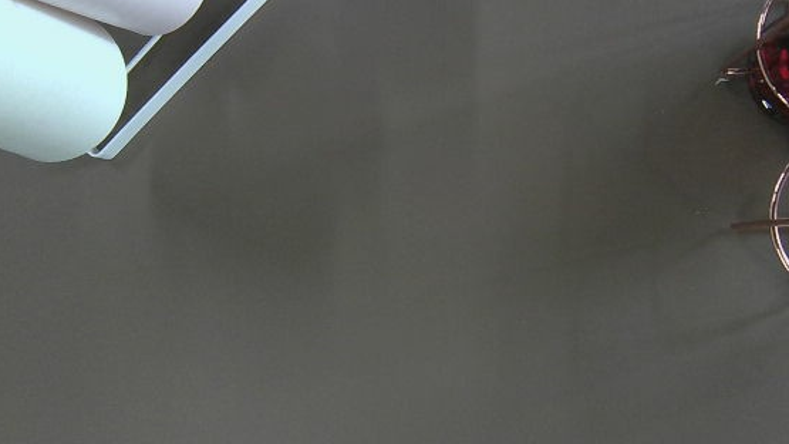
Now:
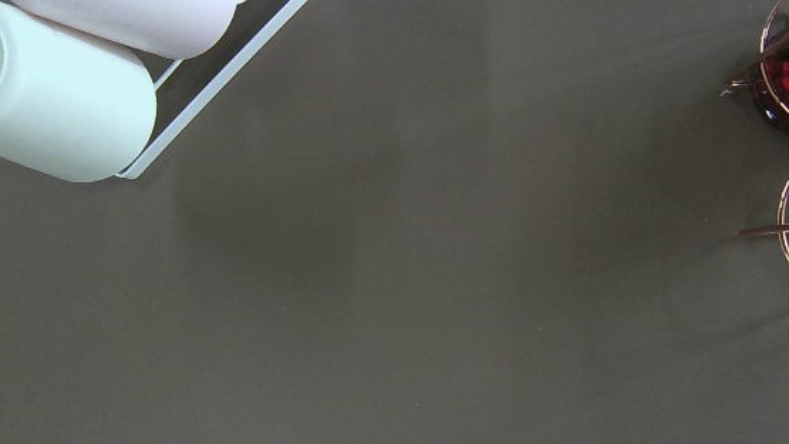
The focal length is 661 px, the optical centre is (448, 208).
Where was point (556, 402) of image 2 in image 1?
[538, 396]
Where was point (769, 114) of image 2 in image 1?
[766, 104]
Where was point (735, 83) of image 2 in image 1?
[731, 71]
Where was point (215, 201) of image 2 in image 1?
[192, 183]
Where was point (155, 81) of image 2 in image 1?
[130, 58]
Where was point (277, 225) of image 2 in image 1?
[256, 209]
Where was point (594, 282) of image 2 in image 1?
[581, 274]
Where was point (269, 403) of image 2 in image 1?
[244, 391]
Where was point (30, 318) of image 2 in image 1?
[2, 299]
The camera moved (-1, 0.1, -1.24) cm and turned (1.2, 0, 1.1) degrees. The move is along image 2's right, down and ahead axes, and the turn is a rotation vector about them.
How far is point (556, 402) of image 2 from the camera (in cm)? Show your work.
Match in image 1: (538, 396)
Lens distortion: small
Corrected for the turn = (538, 396) rotated by (-1.2, 0, -1.1) degrees = (542, 409)
Parallax in x = 542 − 556 = -14 px
Pixels from centre = 542 − 448 = 94 px
Depth = (focal length × move right − pixels from centre × move ahead) / parallax = (661 × (-1) − 94 × (-1.24)) / (-14) = (-661 − (-116.56)) / (-14) = -544.44 / (-14) = 38.9 cm
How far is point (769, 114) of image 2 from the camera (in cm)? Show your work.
Match in image 1: (766, 104)
Lens distortion: small
Corrected for the turn = (766, 104) rotated by (-1.2, 0, -1.1) degrees = (763, 112)
Parallax in x = 763 − 769 = -6 px, too small to triangulate
Depth ≈ 37.7 cm
